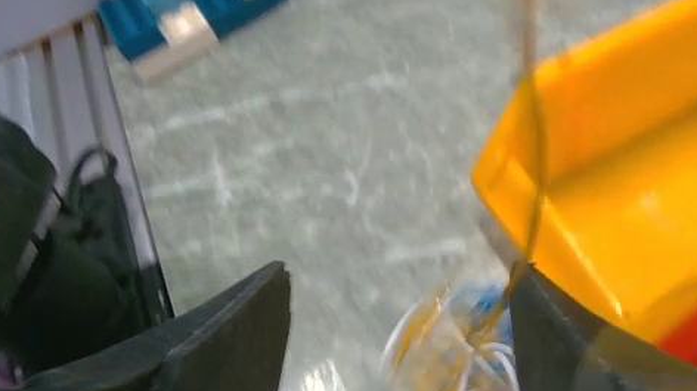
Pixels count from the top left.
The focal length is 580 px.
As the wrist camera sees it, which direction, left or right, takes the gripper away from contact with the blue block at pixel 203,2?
Right.
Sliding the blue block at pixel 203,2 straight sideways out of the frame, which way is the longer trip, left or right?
Right.
